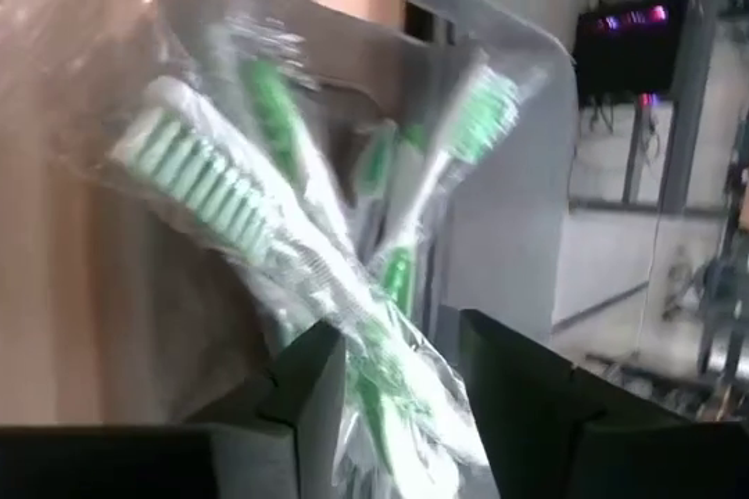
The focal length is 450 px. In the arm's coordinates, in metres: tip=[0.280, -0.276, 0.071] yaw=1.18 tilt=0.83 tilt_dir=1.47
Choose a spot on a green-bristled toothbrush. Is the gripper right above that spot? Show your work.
Green-bristled toothbrush: pixel (479, 117)
Going straight down, the gripper lands at: (354, 310)
Offset right in the picture ≈ 0.045 m
Offset up in the picture ≈ 0.055 m
Picture right, in the arm's axes = (cos(yaw), sin(yaw)) = (cos(1.18), sin(1.18)) = (0.381, 0.925)
Picture up, in the arm's axes = (-sin(yaw), cos(yaw)) = (-0.925, 0.381)
Move = offset right × picture right + offset up × picture up = 0.045 × (0.381, 0.925) + 0.055 × (-0.925, 0.381) = (-0.034, 0.063) m
Target = tip + move = (0.280, -0.276) + (-0.034, 0.063) = (0.246, -0.213) m
Distance to move = √((-0.034)² + 0.063²) = 0.072 m
Lined up (within 0.02 m)? 0.072 ≥ 0.02, so no
